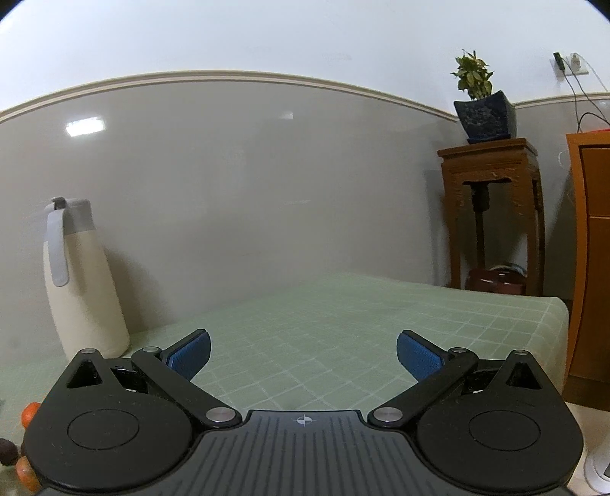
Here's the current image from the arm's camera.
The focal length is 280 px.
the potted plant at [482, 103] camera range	64.3 cm
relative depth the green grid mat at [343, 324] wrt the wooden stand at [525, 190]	-17.9 cm
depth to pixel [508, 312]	31.4 cm
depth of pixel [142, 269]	49.9 cm
